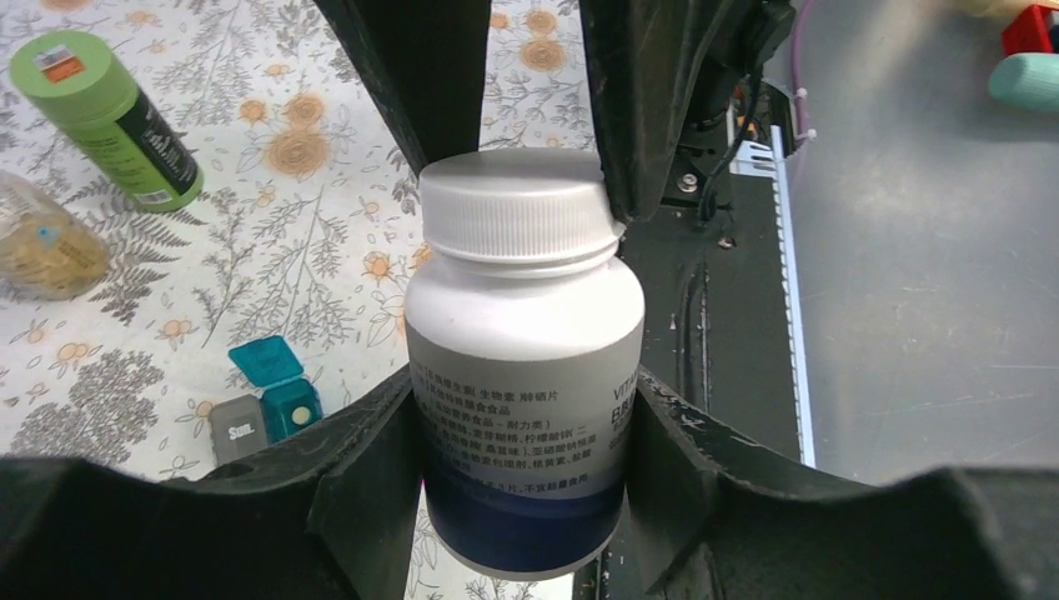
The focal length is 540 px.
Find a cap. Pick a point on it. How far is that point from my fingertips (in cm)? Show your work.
Where the fingertips would meet: pixel (524, 373), depth ≈ 14.9 cm
Cap: pixel (516, 206), depth ≈ 8.7 cm
Ahead = object depth − fingertip depth = 8.7 − 14.9 = -6.2 cm
Right of the fingertips ≈ 0.0 cm
Down from the fingertips ≈ -3.5 cm
Distance = √(ahead² + right² + down²) = √((-6.2)² + 0.0² + (-3.5)²) = 7.1 cm
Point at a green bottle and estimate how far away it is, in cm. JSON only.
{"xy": [71, 75], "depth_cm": 28.4}
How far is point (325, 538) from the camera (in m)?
0.071
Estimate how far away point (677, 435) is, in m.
0.092
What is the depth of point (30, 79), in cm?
28.1
